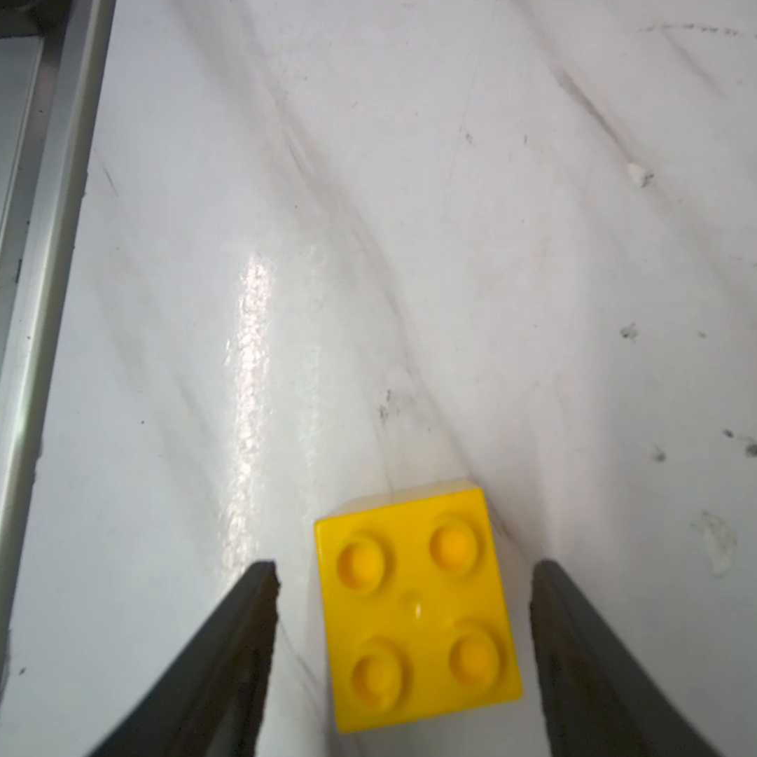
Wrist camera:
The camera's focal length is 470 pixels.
Prompt: How far does the yellow lego brick @ (419, 606) sit to either side of the jaws? In cm, please.
Response: Laterally, the yellow lego brick @ (419, 606) lies away from the gripper tips by 0.3 cm right.

Prompt: Give me the range from the camera to the yellow lego brick @ (419, 606). In cm, please.
Response: The yellow lego brick @ (419, 606) has a depth from the camera of 8.7 cm.

